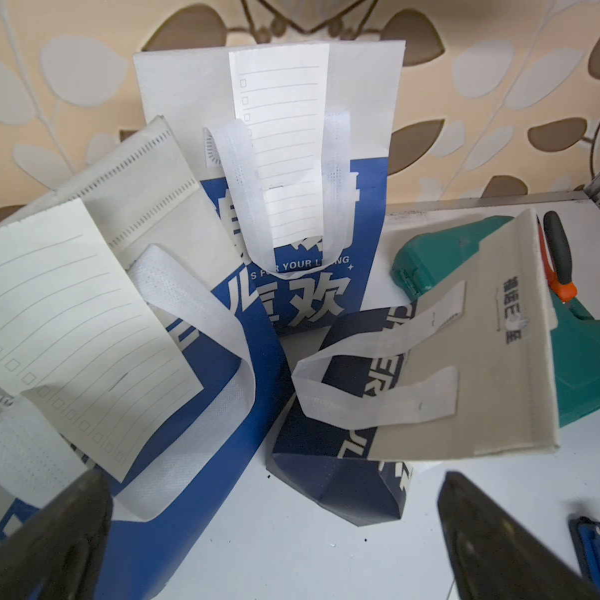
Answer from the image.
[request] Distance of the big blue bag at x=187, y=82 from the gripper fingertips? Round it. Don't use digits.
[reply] Nine inches.
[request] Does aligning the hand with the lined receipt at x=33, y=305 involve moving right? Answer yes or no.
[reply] No.
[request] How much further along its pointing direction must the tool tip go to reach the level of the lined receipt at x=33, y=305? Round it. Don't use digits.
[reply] Two inches.
